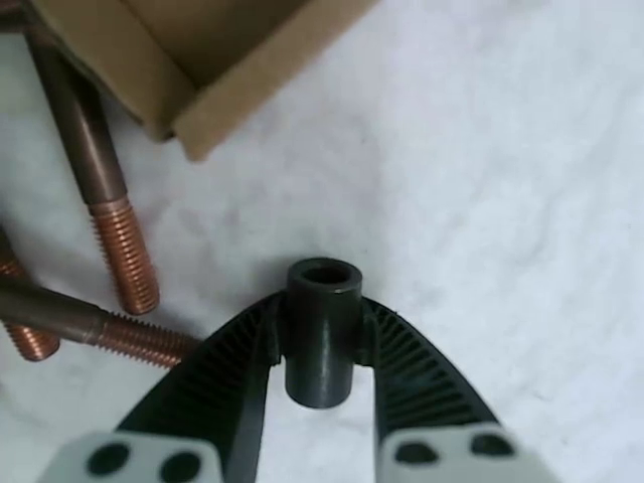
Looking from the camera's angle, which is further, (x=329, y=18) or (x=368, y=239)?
(x=368, y=239)

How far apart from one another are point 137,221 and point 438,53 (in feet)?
0.261

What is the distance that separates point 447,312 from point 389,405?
4.4cm

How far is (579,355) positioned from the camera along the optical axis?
5.21 inches

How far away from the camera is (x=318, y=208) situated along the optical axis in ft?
0.369

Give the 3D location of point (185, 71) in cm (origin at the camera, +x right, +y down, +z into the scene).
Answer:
(-3.2, -3.7, 9.9)

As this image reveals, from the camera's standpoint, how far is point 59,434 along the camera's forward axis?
0.131m

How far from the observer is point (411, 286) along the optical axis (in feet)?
0.398

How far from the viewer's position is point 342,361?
11.6 cm

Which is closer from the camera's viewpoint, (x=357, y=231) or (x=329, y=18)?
(x=329, y=18)

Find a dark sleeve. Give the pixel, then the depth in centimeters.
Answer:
(322, 333), 11.1 centimeters

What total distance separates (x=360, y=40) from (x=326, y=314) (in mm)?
63

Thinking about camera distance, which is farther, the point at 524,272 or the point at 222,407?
the point at 524,272

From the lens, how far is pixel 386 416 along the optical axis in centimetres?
8.5

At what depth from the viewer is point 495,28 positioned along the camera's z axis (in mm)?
102

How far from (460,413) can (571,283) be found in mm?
60

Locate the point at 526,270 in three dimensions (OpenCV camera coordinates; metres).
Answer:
(0.052, 0.008, 0.122)

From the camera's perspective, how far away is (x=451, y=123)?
0.108 m
